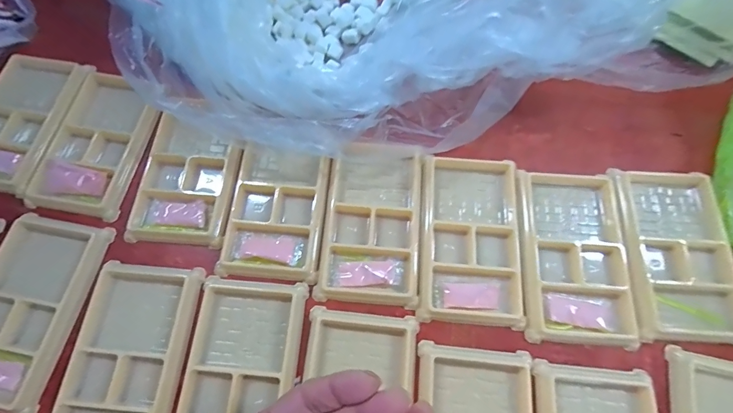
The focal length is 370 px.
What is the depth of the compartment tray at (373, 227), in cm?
30.4
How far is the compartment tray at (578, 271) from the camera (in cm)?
29.1
